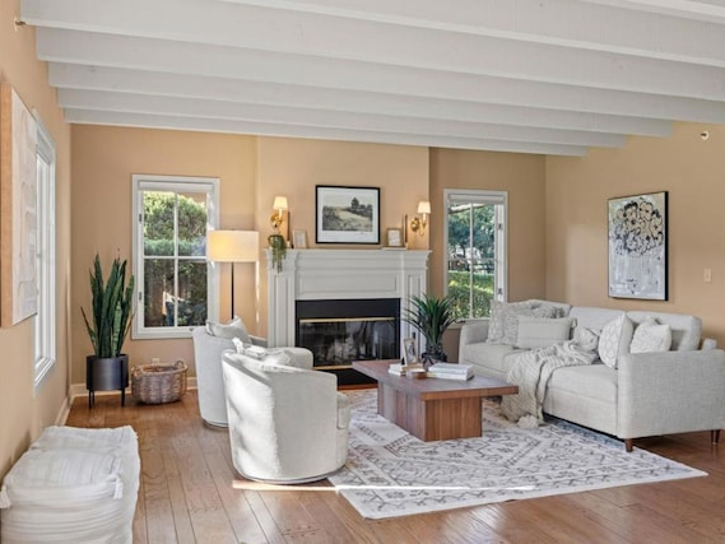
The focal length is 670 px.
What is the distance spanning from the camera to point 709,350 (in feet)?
14.9

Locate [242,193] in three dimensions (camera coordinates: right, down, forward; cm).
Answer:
(-121, -80, 671)

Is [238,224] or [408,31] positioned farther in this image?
[238,224]

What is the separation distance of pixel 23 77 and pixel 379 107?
252 cm

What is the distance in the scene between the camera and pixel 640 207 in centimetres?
634

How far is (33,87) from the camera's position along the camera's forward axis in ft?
11.5

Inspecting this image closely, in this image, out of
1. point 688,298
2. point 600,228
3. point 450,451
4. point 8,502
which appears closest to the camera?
point 8,502

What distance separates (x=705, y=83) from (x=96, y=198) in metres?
5.17

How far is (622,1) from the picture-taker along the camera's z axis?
9.79 ft

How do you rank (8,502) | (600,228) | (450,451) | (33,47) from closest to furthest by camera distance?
1. (8,502)
2. (33,47)
3. (450,451)
4. (600,228)

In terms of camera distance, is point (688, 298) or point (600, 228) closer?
point (688, 298)

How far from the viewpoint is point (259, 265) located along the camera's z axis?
6.59 m

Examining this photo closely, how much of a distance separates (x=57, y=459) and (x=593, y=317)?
4.45m

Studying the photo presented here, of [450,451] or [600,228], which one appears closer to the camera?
[450,451]

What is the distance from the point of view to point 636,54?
3.62m

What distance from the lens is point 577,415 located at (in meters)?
4.70

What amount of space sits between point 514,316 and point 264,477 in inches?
129

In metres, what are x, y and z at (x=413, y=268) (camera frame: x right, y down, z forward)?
(0.53, -0.04, 6.97)

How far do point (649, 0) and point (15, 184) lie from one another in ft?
9.15

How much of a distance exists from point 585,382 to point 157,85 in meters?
3.53

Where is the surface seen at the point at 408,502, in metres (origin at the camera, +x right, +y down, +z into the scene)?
(0.23, 1.17, 3.37)

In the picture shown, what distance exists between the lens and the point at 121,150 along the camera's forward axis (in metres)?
6.35

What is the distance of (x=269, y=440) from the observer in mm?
3604
